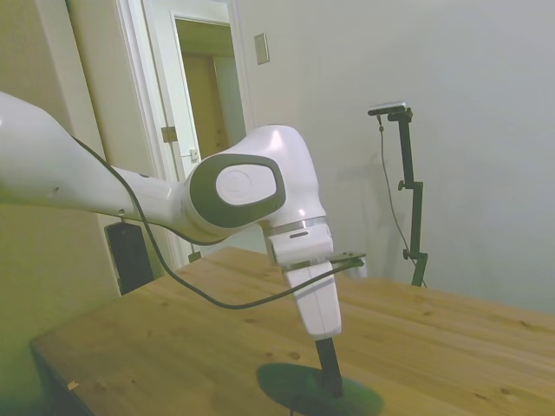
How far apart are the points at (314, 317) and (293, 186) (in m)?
0.156
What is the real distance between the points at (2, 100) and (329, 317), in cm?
36.4
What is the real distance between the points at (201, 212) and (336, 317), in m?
0.179
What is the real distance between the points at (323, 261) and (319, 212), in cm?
8.0
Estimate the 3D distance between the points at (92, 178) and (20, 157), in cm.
10.2
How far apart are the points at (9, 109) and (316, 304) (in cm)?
33.7
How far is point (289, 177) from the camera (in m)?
0.419
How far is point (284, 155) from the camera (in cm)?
42.3
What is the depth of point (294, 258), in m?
0.366
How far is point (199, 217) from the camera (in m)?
0.382
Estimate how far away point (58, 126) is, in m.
0.347
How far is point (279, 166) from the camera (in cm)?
41.7
